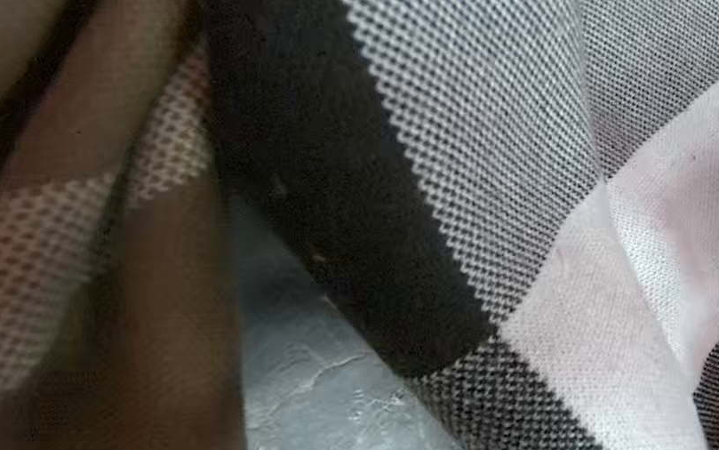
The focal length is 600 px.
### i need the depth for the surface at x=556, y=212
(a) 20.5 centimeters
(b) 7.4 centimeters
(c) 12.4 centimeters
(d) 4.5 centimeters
c

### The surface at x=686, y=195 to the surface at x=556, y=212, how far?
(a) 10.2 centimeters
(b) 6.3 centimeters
a

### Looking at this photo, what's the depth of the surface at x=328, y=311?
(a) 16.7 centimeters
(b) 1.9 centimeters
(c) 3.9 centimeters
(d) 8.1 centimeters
a

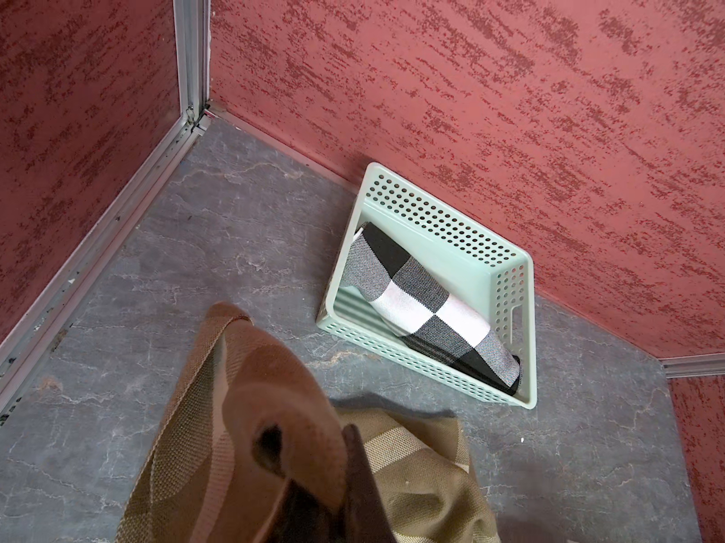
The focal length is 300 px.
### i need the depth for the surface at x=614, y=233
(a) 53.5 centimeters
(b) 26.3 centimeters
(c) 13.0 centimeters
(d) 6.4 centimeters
a

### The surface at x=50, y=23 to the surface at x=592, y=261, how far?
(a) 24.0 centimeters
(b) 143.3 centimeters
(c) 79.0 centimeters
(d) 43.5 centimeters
c

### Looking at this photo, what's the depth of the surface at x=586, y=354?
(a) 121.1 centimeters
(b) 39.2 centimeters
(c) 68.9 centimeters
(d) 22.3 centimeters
c

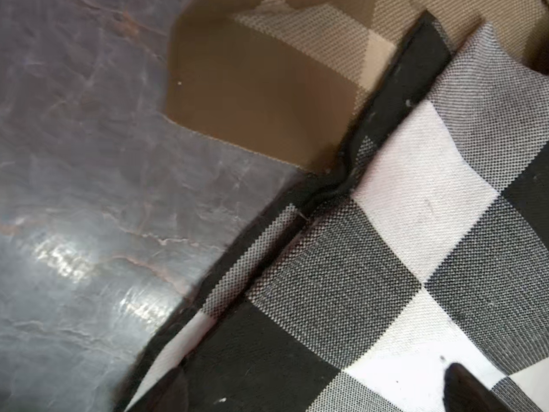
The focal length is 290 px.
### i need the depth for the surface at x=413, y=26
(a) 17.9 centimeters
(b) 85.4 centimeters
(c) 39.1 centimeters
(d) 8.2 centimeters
a

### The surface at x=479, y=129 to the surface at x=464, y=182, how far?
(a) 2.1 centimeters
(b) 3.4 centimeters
b

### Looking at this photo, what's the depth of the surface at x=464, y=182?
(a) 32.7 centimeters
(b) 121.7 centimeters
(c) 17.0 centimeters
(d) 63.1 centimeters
c

